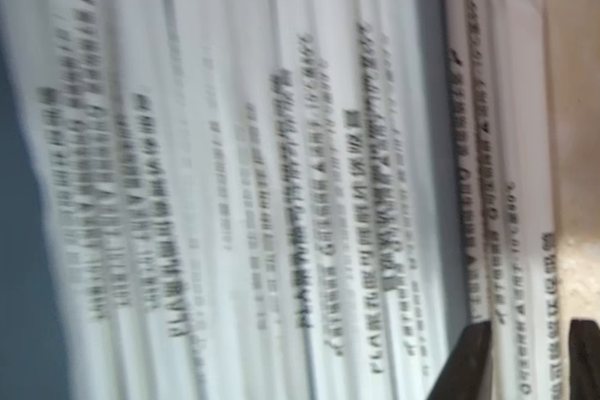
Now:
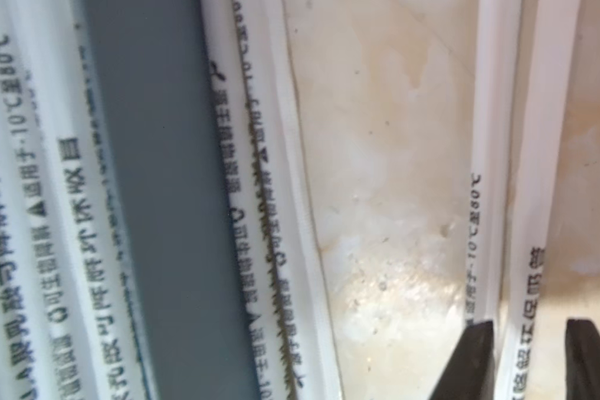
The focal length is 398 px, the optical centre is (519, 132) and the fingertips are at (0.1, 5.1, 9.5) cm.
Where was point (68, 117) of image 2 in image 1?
[353, 95]
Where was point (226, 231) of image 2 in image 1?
[454, 187]
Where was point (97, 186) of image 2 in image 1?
[367, 148]
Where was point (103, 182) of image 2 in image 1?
[370, 145]
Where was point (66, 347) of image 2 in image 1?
[331, 275]
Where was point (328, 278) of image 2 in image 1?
[529, 232]
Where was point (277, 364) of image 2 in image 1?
[485, 302]
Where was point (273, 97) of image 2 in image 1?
[495, 79]
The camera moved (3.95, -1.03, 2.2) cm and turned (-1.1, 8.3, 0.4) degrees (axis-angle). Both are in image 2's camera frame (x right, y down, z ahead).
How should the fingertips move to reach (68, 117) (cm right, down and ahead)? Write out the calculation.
Match in image 1: (353, 95)
Lens distortion: small
Corrected for the turn = (353, 95) rotated by (1.1, -8.3, -0.4) degrees = (280, 86)
Shift in x = 280 − 68 = 212 px
Pixels from centre = 280 − 519 = -239 px
Depth = (focal length × move right − pixels from centre × move ahead) ÷ shift = (398 × 3.95 − (-239) × 2.2) ÷ 212 = (1572.1 − (-525.8)) ÷ 212 = 2097.9 ÷ 212 = 9.9 cm
Right of the camera = (x − centre x) × depth ÷ focal length = (68 − 519) × 9.9 ÷ 398 = -11.2 cm
Down from the camera = (y − centre y) × depth ÷ focal length = (117 − 132) × 9.9 ÷ 398 = -0.4 cm
From the fingertips = (right, down, depth) − fingertips = (-11.2, -0.4, 9.9) − (0.1, 5.1, 9.5) = (-11.3, -5.5, 0.4) cm
Between the fingers? no
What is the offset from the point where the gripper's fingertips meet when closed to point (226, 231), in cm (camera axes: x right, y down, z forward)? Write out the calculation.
Match in image 1: (454, 187)
Lens distortion: small
Corrected for the turn = (454, 187) rotated by (1.1, -8.3, -0.4) degrees = (394, 182)
Shift in x = 394 − 226 = 168 px
Pixels from centre = 394 − 519 = -125 px
Depth = (focal length × move right − pixels from centre × move ahead) ÷ shift = (398 × 3.95 − (-125) × 2.2) ÷ 168 = (1572.1 − (-275)) ÷ 168 = 1847.1 ÷ 168 = 11.0 cm
Right of the camera = (x − centre x) × depth ÷ focal length = (226 − 519) × 11.0 ÷ 398 = -8.1 cm
Down from the camera = (y − centre y) × depth ÷ focal length = (231 − 132) × 11.0 ÷ 398 = 2.7 cm
From the fingertips = (right, down, depth) − fingertips = (-8.1, 2.7, 11.0) − (0.1, 5.1, 9.5) = (-8.2, -2.4, 1.5) cm
Between the fingers? no
